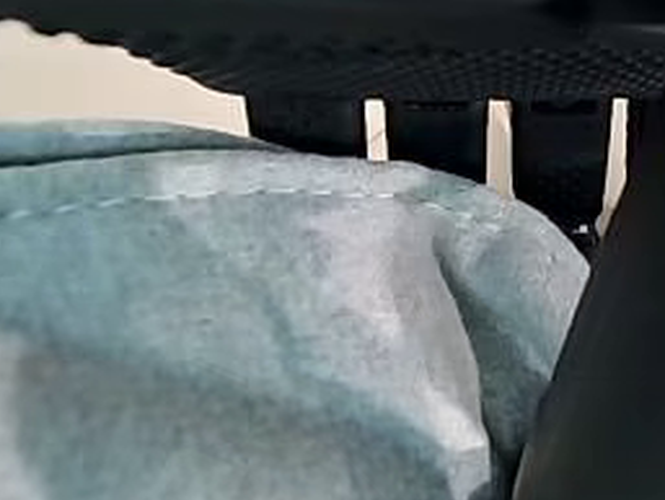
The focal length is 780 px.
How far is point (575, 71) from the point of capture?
0.079 m

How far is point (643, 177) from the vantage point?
6.6cm

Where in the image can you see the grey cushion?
[60,465]

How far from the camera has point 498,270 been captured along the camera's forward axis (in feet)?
0.301

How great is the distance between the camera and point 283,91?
8.4 centimetres

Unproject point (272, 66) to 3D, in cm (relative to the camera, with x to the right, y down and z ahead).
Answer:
(-0.6, -1.9, 8.3)

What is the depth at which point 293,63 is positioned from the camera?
0.082 m

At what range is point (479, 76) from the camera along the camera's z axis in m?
0.081

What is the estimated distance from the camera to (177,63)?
0.084m

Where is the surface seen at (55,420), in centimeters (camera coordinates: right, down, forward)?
(-2.8, 1.8, 9.7)

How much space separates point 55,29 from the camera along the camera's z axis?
0.075 metres
